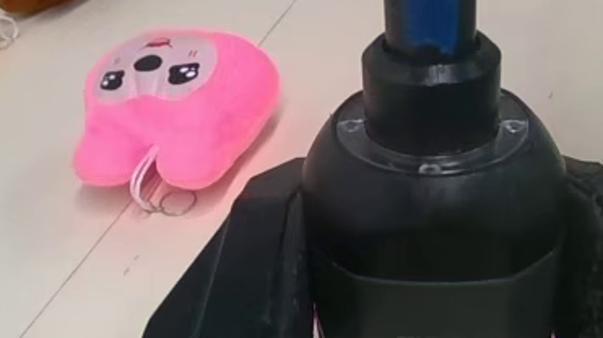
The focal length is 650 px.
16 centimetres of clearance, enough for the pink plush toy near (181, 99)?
Yes
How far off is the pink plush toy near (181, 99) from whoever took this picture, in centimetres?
28.0 centimetres
